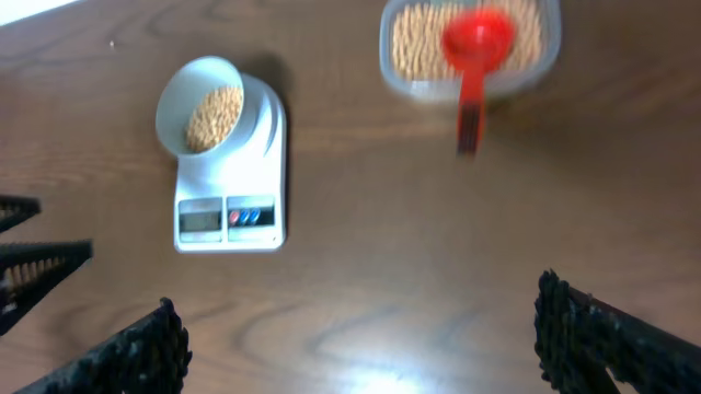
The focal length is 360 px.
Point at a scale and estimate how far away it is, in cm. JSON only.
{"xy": [230, 186], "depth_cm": 43.6}
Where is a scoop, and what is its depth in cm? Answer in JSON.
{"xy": [480, 32], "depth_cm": 34.0}
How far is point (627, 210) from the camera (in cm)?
32.5
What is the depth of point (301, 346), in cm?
39.5
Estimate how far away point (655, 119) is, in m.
0.332
